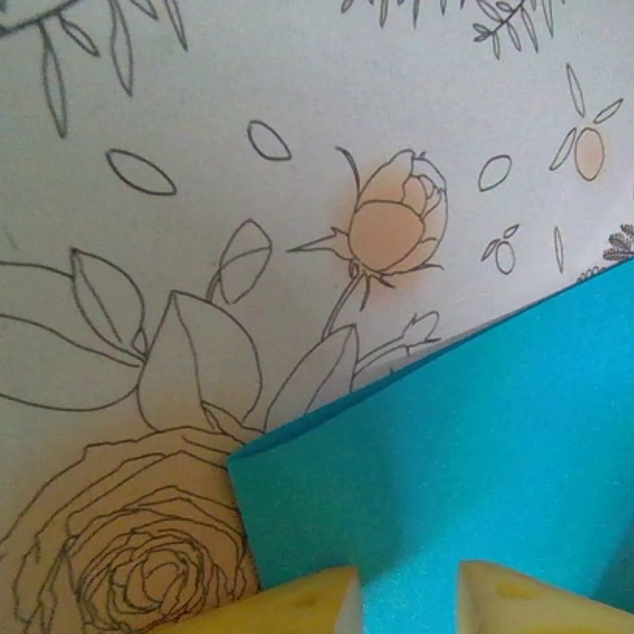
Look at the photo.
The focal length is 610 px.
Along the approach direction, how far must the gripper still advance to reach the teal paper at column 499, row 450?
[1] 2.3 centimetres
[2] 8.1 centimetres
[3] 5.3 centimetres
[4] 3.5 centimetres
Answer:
1
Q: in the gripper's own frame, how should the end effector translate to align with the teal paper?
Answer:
Right: 1.7 centimetres; up: 1.2 centimetres
